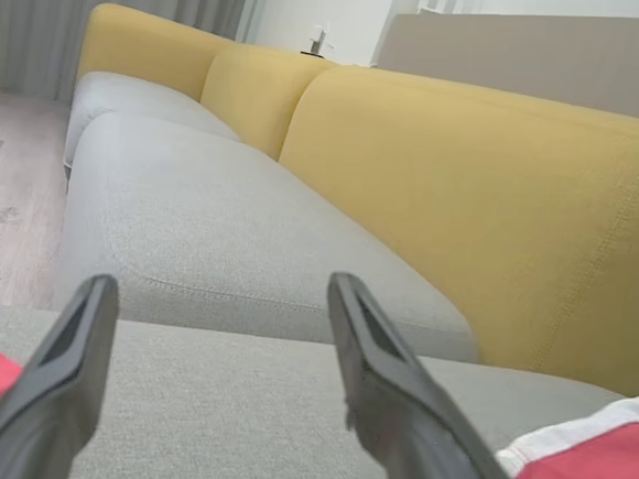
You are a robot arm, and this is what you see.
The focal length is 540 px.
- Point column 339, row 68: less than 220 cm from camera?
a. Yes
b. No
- a
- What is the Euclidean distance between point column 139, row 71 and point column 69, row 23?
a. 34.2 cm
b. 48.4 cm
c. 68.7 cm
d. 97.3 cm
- d
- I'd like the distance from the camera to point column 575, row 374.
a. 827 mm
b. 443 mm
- a
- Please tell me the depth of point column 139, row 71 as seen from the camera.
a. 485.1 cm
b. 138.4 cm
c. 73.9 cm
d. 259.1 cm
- d
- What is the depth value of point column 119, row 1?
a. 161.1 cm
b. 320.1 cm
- b
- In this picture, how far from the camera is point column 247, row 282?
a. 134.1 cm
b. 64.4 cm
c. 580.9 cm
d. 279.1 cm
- b
